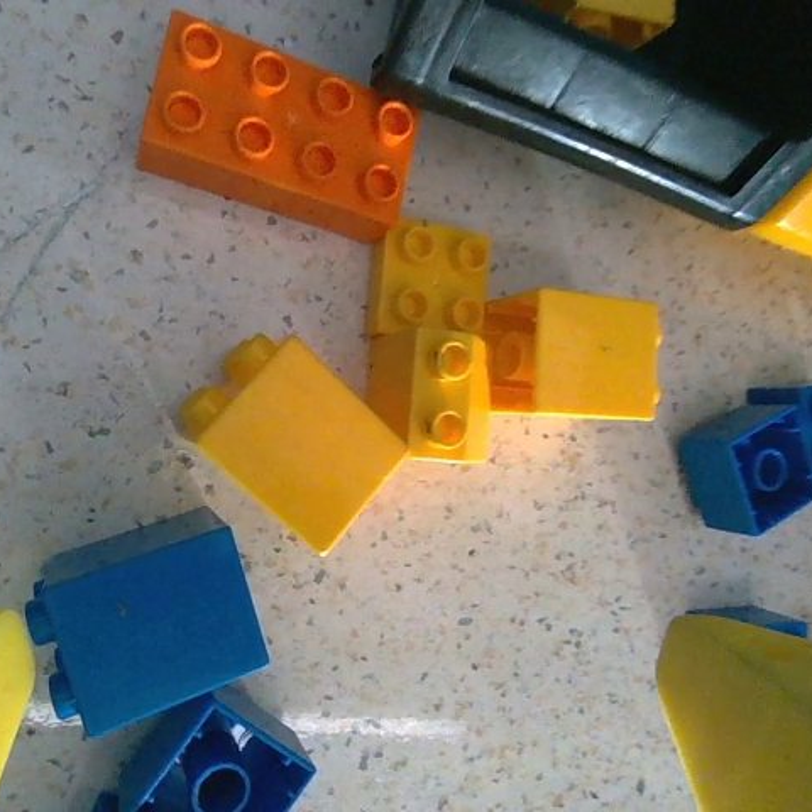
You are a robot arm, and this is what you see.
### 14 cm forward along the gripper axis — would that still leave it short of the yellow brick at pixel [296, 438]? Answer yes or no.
no

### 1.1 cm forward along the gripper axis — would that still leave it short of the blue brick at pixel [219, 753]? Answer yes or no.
yes

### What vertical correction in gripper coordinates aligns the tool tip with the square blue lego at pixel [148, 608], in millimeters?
In the gripper's frame, the vertical correction needed to align with the square blue lego at pixel [148, 608] is 23 mm down.

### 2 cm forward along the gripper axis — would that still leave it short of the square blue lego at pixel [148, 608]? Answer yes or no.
yes

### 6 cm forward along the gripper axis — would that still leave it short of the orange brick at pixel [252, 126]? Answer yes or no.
yes

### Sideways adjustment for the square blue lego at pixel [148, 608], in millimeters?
The horizontal offset in the image from the tool tip to the square blue lego at pixel [148, 608] is 39 mm to the left.

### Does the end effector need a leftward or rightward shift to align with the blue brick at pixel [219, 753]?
Relative to the end effector, the blue brick at pixel [219, 753] falls on the left.

